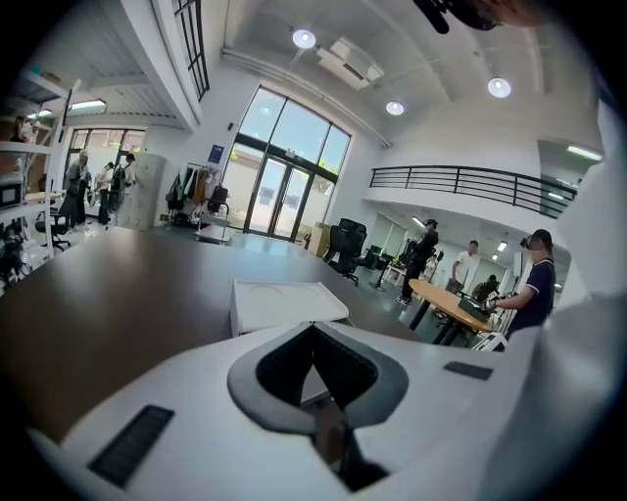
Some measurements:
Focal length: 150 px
farther of the box at x=285, y=301 and pixel x=185, y=236:
Pixel x=185, y=236
distance from camera to pixel x=258, y=161:
3.83 metres
range to pixel x=206, y=292:
0.35 metres
